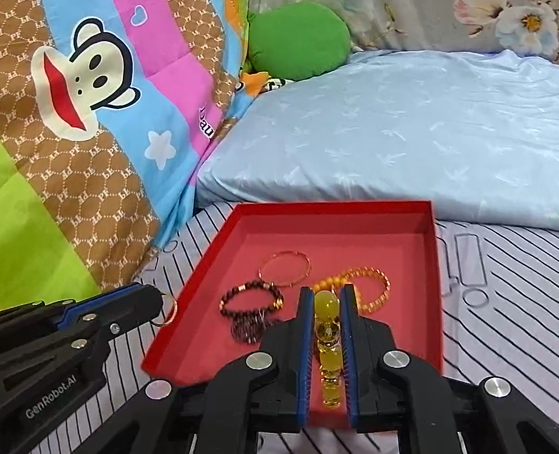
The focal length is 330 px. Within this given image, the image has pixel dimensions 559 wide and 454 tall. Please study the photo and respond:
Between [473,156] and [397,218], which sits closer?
[397,218]

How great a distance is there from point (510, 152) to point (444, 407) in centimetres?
48.3

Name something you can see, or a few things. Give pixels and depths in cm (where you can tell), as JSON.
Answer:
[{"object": "yellow bead bracelet", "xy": [326, 304]}, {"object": "small gold ring", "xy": [174, 308]}, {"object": "red tray", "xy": [437, 285], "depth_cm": 24.9}]

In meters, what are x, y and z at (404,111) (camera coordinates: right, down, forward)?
(0.237, -0.225, 0.572)

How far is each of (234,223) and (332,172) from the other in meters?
0.152

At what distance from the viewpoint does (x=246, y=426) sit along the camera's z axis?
0.056 metres

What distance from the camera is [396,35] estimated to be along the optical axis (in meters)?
0.905

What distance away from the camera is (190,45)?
0.569 metres

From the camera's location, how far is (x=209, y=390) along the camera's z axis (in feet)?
0.213

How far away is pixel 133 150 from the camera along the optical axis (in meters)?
0.440

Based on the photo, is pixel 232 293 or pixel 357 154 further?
pixel 357 154

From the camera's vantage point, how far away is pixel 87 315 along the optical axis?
12.8cm

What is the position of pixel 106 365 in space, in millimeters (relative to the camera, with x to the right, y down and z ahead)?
(-203, 157, 313)

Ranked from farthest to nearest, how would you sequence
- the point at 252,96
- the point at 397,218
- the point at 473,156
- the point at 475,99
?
the point at 252,96
the point at 475,99
the point at 473,156
the point at 397,218

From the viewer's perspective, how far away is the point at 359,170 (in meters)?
0.438

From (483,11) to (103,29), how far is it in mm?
1016

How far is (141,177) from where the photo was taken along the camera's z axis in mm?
449

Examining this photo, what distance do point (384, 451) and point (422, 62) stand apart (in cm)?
98.7
